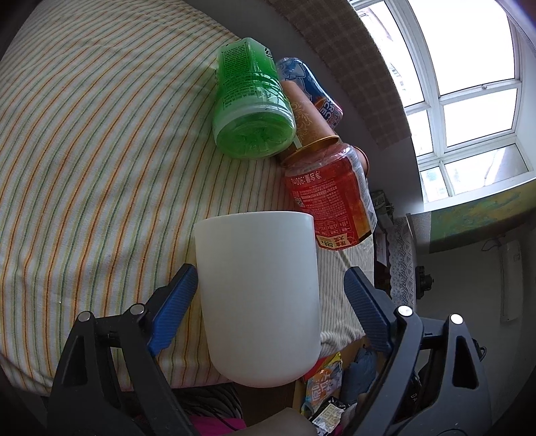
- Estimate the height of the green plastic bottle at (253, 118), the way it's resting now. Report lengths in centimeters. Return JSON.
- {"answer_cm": 6.2}
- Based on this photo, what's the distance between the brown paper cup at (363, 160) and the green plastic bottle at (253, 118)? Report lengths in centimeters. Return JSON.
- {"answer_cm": 23.3}
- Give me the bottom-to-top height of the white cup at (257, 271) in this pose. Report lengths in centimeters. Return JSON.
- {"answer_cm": 7.0}
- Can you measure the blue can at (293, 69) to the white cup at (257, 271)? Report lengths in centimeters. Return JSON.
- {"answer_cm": 23.8}
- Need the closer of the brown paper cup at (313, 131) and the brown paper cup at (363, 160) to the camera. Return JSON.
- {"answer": "brown paper cup at (313, 131)"}
